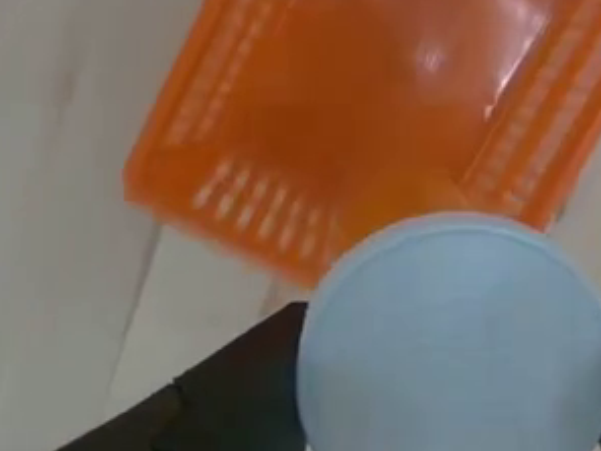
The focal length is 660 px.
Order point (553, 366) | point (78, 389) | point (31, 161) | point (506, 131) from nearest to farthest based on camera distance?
1. point (553, 366)
2. point (506, 131)
3. point (31, 161)
4. point (78, 389)

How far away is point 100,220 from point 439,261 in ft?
0.614

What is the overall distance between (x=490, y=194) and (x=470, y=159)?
2.9 centimetres

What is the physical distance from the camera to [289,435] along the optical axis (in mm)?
88

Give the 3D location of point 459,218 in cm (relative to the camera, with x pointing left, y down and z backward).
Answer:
(-2.1, -0.1, -8.6)

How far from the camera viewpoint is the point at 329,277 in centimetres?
8.9

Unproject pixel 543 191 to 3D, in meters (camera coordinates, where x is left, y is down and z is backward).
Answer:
(-0.069, -0.010, -0.181)

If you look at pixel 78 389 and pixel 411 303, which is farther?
pixel 78 389

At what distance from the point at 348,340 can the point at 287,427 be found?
14mm

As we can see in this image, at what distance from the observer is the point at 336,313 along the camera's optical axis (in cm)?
8.8

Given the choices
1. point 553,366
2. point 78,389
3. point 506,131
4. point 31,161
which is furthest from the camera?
point 78,389

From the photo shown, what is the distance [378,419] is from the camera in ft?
0.295

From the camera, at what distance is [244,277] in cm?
25.3

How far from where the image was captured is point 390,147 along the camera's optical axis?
0.777 ft

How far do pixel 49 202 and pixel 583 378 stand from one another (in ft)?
0.685

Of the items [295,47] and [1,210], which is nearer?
[295,47]

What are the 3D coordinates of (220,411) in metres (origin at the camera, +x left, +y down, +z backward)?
(0.008, 0.019, -0.069)

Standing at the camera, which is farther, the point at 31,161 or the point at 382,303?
the point at 31,161

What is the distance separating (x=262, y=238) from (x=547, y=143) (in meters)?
0.089

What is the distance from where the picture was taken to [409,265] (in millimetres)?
86

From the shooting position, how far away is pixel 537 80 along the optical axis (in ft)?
0.713

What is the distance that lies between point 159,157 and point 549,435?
0.451ft

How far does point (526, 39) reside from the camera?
0.738 ft
